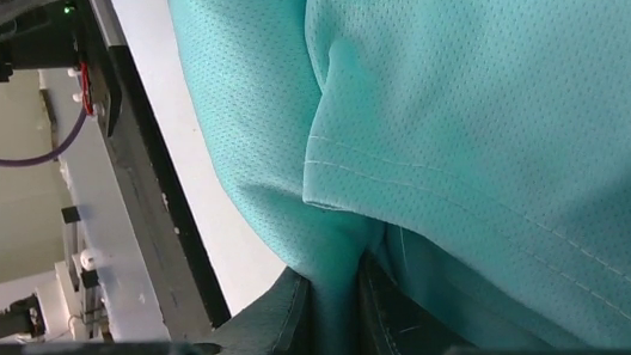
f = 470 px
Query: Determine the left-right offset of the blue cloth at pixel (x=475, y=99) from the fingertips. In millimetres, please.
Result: 30mm to the right.
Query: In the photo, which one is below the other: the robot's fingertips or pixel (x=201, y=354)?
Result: Pixel (x=201, y=354).
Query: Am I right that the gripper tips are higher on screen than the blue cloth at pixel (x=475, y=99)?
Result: No.
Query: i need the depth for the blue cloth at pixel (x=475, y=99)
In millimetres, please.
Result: Roughly 101mm.
